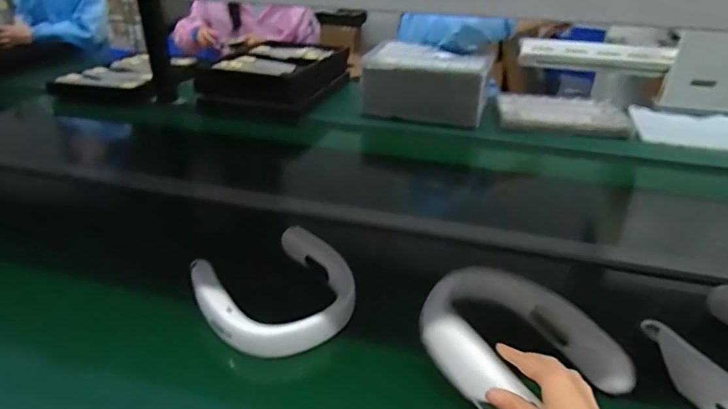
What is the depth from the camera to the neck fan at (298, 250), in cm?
66.2
